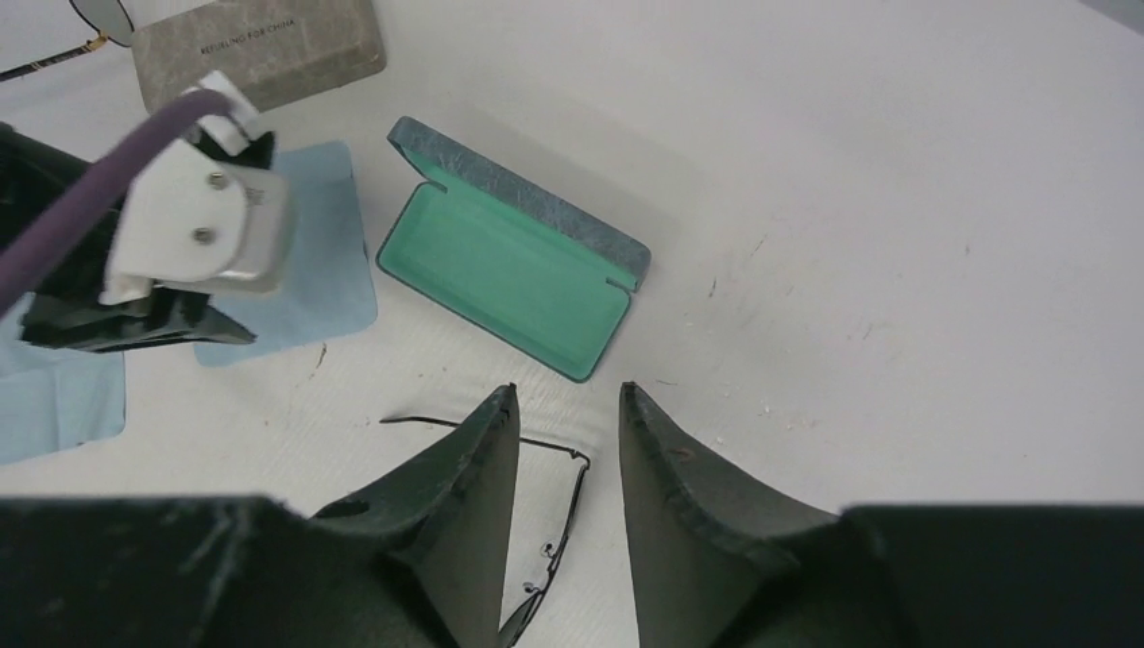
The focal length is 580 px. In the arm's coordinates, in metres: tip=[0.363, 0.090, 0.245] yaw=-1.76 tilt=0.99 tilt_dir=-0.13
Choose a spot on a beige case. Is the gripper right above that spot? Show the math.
Beige case: at (256, 54)
Spot straight below the gripper: (601, 395)
Error right in the image ~ -0.225 m
Error up in the image ~ 0.223 m
Image right, in the arm's axes = (cos(yaw), sin(yaw)) = (cos(-1.76), sin(-1.76)) = (-0.188, -0.982)
Image up, in the arm's axes = (-sin(yaw), cos(yaw)) = (0.982, -0.188)
Move = error right * image right + error up * image up = -0.225 * (-0.188, -0.982) + 0.223 * (0.982, -0.188) = (0.261, 0.179) m
Target = tip + move = (0.363, 0.090) + (0.261, 0.179) = (0.624, 0.269) m
Length of the move = sqrt(0.261**2 + 0.179**2) = 0.316 m
Lined up (within 0.02 m)? 0.316 >= 0.02, so no
